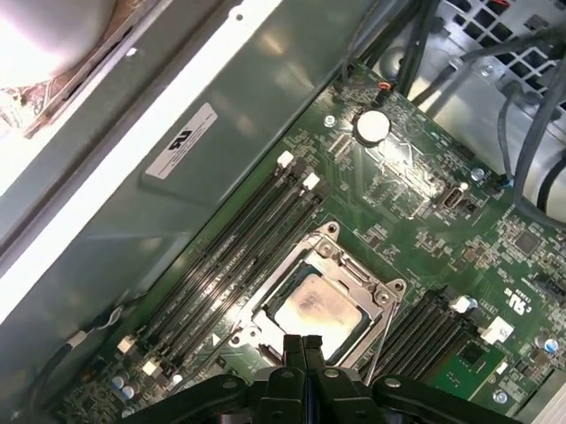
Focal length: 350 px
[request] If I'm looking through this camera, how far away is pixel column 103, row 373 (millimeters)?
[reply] 224 millimeters.
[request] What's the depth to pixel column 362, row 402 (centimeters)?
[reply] 9.3 centimeters.
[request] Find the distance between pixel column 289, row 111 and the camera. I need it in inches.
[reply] 8.2 inches.
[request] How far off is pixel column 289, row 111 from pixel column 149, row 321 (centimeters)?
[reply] 15.7 centimeters.
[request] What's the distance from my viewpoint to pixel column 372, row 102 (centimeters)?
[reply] 22.7 centimeters.
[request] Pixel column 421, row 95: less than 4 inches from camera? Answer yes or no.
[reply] No.
